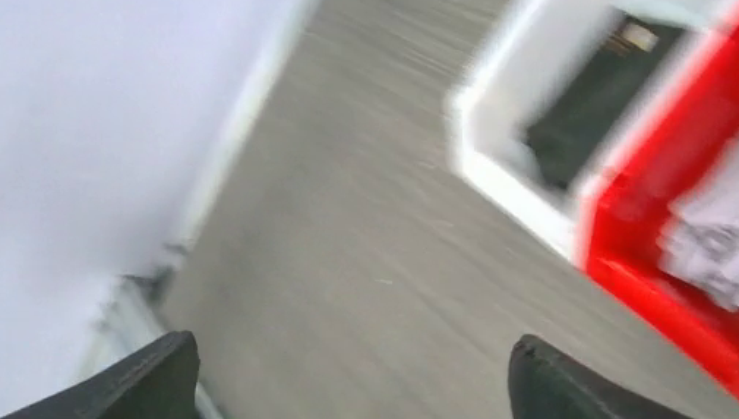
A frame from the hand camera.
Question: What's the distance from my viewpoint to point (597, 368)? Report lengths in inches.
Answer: Around 15.9 in.

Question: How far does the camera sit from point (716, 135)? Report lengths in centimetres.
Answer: Maybe 36.4 cm.

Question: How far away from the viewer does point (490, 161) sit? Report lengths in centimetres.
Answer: 44.3 cm from the camera.

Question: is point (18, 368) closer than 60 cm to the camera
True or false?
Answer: false

